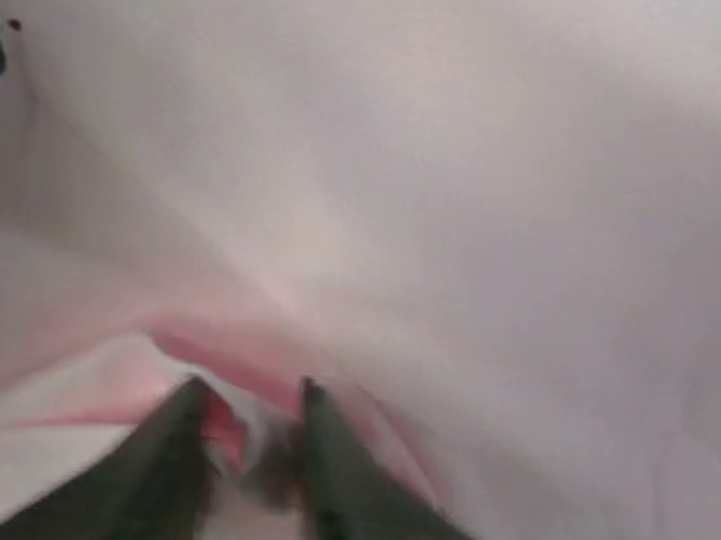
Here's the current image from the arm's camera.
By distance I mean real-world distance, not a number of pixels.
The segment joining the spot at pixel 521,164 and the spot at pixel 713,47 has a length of 1.4 inches.
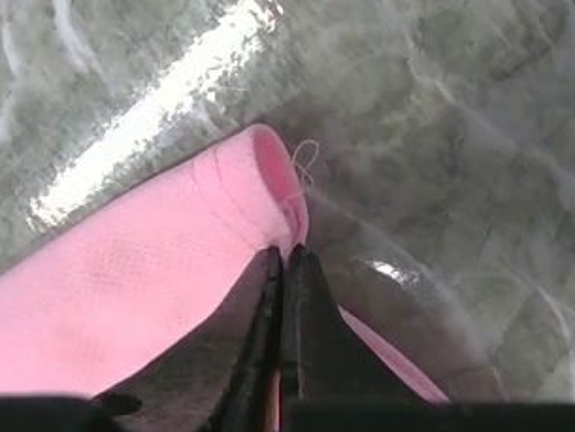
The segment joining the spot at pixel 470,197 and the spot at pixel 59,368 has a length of 4.5 inches.
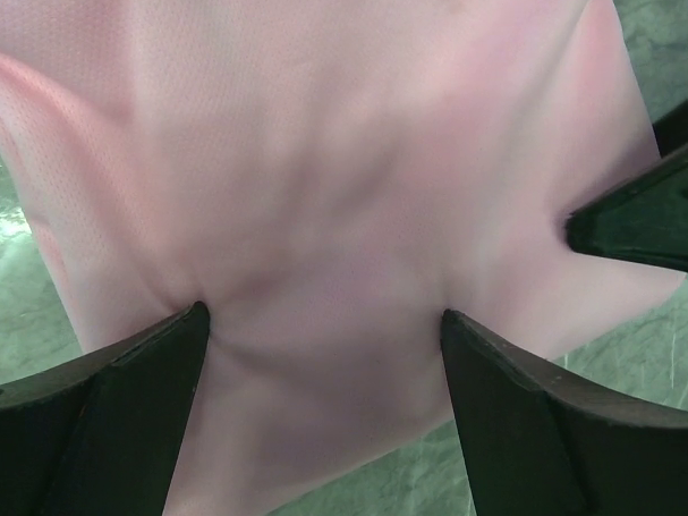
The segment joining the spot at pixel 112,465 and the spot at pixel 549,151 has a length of 6.8 inches.
